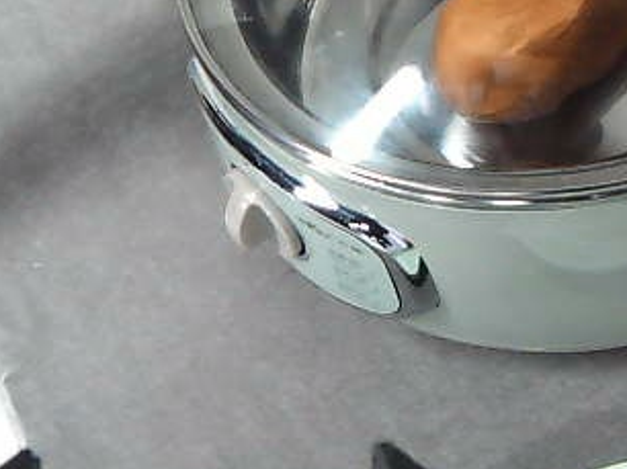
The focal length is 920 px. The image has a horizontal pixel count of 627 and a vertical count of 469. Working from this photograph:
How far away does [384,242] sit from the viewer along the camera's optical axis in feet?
0.957

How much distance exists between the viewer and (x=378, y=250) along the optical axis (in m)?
0.295

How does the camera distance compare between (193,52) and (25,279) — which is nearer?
(193,52)

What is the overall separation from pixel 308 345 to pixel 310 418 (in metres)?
0.032

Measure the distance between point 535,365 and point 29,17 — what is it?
33.9cm

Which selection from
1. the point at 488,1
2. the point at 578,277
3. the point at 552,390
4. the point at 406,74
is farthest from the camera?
the point at 406,74

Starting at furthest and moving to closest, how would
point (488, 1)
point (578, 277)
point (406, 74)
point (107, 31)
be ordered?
point (107, 31) > point (406, 74) > point (488, 1) > point (578, 277)

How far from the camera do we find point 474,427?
0.366 metres

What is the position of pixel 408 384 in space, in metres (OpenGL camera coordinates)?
(0.038, -0.060, -0.379)

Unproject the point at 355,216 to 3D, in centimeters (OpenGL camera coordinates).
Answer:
(1.3, 0.6, -28.8)

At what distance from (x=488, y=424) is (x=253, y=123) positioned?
156mm

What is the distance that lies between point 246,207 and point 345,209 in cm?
4.2

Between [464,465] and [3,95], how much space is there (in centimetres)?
31.5

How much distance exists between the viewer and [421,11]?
41.3cm

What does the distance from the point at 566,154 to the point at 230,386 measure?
0.164 meters

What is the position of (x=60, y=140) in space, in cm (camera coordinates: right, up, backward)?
(-13.3, 5.0, -47.7)

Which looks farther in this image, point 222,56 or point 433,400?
point 433,400

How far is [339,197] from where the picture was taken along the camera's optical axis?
285mm

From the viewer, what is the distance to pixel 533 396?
1.203 feet

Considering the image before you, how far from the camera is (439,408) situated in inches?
14.66

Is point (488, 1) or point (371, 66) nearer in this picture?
point (488, 1)

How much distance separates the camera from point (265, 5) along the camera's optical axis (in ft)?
1.188

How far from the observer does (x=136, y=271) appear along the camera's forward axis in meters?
0.431
